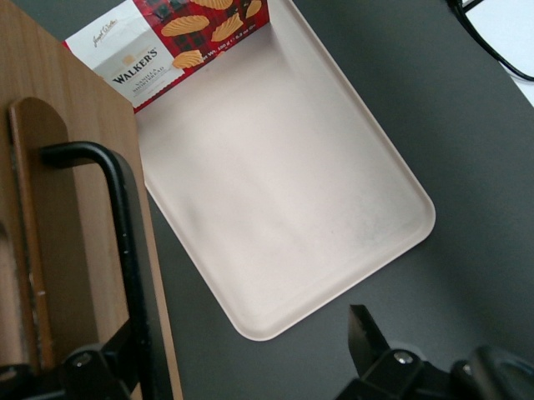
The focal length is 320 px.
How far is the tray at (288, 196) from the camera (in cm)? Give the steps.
Physical size ≈ 31.7 cm
Edge pixels: (200, 69), (349, 288)
Size in the image = √((349 - 200)² + (288 - 69)²) = 265 px
Depth = focal length · physical size / size in the image = 320 · 31.7 / 265 = 38.3 cm
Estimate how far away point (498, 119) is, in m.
0.37
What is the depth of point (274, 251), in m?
0.38
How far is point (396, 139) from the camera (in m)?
0.38
